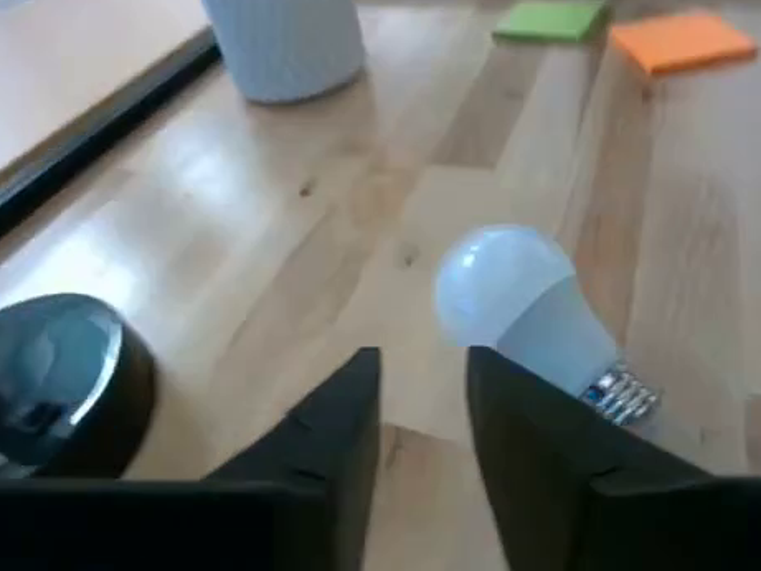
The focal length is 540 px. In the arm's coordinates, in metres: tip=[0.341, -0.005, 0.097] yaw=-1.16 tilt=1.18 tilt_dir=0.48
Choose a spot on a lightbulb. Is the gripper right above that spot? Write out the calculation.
Lightbulb: pixel (507, 297)
Going straight down, the gripper lands at: (461, 560)
Gap right in the picture ≈ 0.027 m
Gap up in the picture ≈ 0.065 m
Picture right, in the arm's axes = (cos(yaw), sin(yaw)) = (cos(-1.16), sin(-1.16)) = (0.399, -0.917)
Picture up, in the arm's axes = (-sin(yaw), cos(yaw)) = (0.917, 0.399)
Move = gap right × picture right + gap up × picture up = 0.027 × (0.399, -0.917) + 0.065 × (0.917, 0.399) = (0.070, 0.001) m
New position = tip + move = (0.341, -0.005) + (0.070, 0.001) = (0.411, -0.004) m
Length of the move = √(0.070² + 0.001²) = 0.070 m
Lined up (within 0.02 m)? 0.070 ≥ 0.02, so no
